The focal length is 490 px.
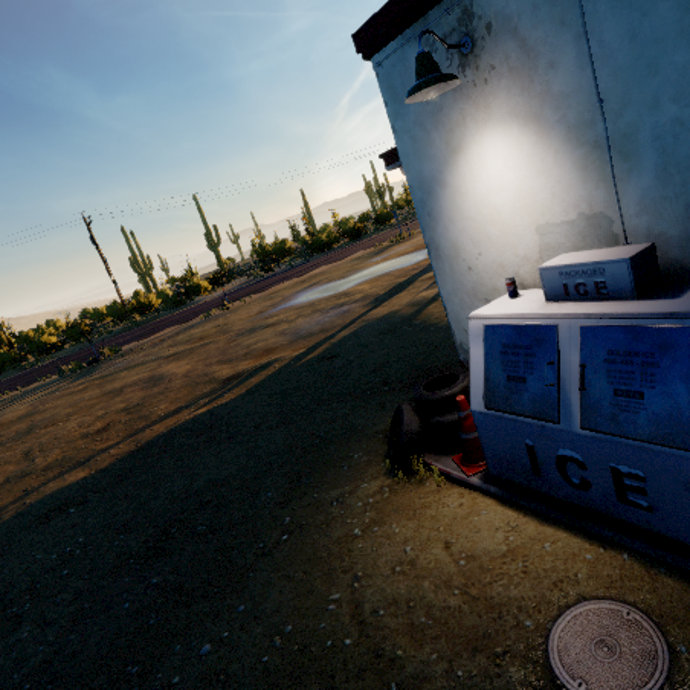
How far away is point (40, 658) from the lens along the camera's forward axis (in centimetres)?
491

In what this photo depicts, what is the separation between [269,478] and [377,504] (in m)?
2.05

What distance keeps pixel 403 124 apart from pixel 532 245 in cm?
182

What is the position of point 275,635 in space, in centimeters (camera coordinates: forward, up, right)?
(393, -228, -53)

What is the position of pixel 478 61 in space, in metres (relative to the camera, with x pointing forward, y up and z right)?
(3.84, 2.29, 1.08)

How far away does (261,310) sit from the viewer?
2174 cm

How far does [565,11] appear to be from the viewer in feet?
10.3

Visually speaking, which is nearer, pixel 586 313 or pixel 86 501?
pixel 586 313

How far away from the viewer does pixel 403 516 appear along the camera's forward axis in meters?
4.60

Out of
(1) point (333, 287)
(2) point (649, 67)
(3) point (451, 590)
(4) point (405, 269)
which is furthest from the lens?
(1) point (333, 287)

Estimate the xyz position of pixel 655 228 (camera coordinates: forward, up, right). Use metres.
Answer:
(3.22, 0.81, 2.16)

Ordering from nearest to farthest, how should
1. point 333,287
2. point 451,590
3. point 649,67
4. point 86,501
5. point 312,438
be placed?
1. point 649,67
2. point 451,590
3. point 312,438
4. point 86,501
5. point 333,287

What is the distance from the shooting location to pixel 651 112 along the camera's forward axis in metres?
2.96

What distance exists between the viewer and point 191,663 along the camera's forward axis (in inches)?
160

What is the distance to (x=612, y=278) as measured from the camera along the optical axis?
321 centimetres

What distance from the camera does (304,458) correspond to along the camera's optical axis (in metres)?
6.67

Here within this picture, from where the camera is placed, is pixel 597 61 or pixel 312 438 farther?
pixel 312 438

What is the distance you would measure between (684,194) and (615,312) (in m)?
0.88

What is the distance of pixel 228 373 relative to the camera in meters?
13.1

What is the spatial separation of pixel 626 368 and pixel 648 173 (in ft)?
4.38

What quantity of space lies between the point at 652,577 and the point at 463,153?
3.60 meters

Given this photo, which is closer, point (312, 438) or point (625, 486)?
point (625, 486)

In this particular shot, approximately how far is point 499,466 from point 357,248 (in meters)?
31.4
